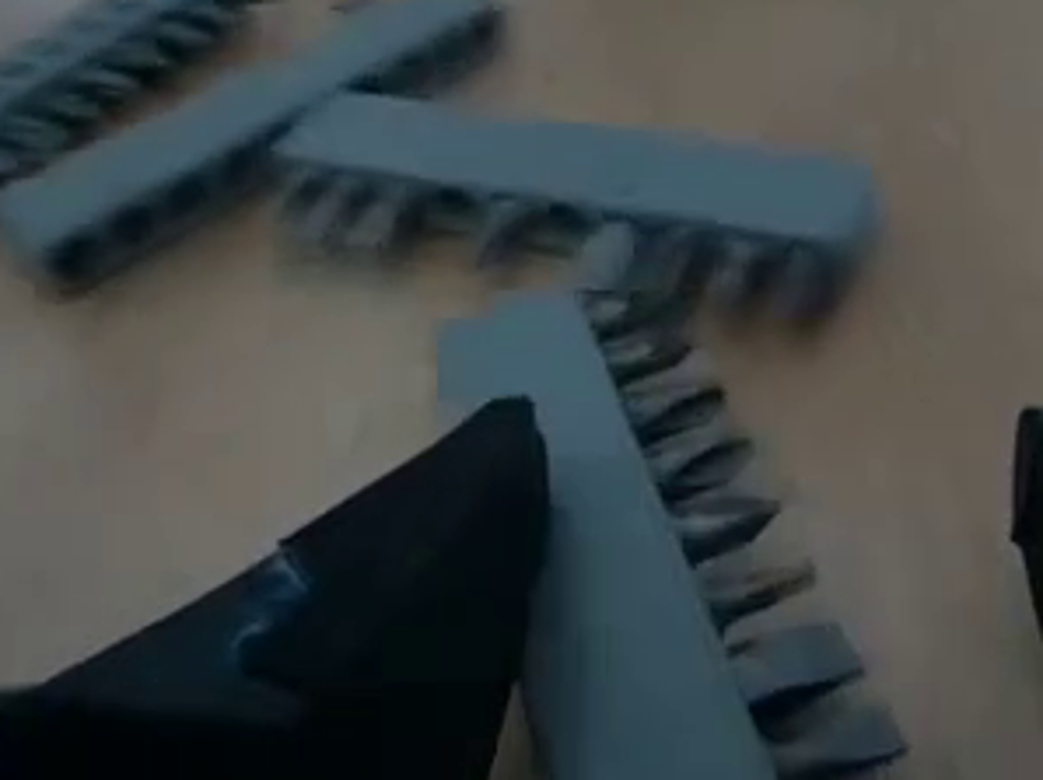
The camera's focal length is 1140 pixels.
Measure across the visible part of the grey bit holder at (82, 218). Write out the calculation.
Physical size ≈ 7.8 cm
Edge pixels: (16, 252), (500, 6)
Size in pixels = √((500 − 16)² + (252 − 6)²) = 543 px
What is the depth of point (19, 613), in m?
0.113
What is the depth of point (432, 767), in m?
0.075
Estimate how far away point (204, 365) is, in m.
0.137
